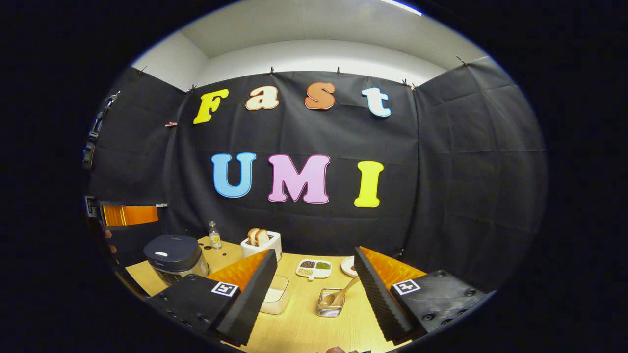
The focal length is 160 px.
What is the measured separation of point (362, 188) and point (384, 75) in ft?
3.845

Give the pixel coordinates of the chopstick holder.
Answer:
(329, 304)

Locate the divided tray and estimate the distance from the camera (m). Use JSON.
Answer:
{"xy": [314, 268], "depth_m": 0.643}

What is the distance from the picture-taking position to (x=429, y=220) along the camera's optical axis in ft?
2.506

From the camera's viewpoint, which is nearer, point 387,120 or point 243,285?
point 243,285

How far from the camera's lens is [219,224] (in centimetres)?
89.1

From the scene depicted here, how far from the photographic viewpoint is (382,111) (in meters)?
0.944

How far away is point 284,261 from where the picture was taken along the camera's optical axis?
0.712 metres

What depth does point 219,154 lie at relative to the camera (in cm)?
88.2

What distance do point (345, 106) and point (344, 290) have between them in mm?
1110

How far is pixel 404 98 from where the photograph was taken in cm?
95.1

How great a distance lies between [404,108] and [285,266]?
4.669 ft

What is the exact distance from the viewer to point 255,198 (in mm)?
916

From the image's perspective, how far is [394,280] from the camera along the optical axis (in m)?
0.071

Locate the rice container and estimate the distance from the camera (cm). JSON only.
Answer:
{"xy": [275, 294], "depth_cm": 42.8}

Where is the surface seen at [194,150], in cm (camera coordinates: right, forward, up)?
(-83.5, 83.7, 23.9)

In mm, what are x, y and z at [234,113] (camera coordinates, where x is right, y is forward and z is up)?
(-547, 883, 525)

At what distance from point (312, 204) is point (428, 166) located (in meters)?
0.821

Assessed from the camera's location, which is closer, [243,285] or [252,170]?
[243,285]
